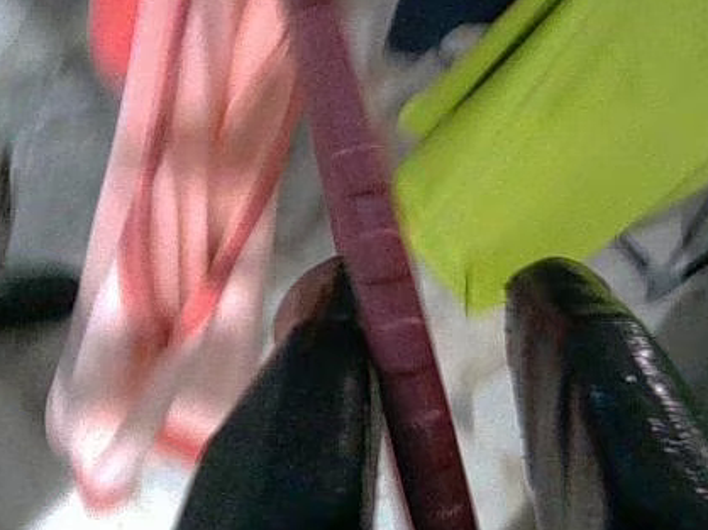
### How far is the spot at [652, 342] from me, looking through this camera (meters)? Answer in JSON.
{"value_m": 0.071}

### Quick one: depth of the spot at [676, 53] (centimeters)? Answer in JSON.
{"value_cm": 42.0}

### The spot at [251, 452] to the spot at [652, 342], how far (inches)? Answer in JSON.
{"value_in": 1.7}

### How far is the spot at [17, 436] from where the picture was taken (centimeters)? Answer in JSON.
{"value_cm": 71.4}

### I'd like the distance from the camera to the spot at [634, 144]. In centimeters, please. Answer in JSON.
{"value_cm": 50.4}

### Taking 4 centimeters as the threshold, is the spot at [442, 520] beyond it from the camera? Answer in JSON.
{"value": true}

